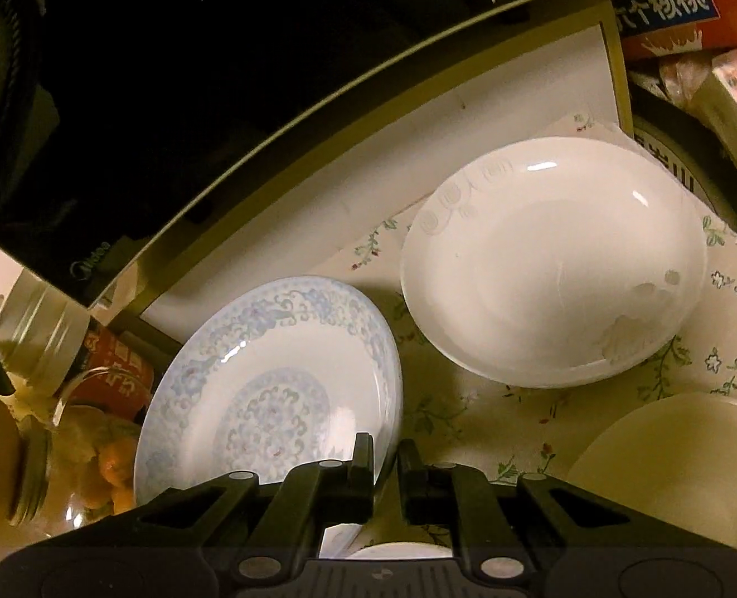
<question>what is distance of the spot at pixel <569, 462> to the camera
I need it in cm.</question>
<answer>16.5 cm, roughly.</answer>
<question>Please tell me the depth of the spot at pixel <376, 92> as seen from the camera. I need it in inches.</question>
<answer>10.9 in, roughly.</answer>
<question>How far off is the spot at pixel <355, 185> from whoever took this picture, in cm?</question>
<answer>Around 31.0 cm.</answer>
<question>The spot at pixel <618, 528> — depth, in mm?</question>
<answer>About 55 mm from the camera.</answer>
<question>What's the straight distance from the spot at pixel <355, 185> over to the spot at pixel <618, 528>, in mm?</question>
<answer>Close to 290 mm.</answer>
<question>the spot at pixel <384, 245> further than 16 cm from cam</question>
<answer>Yes.</answer>
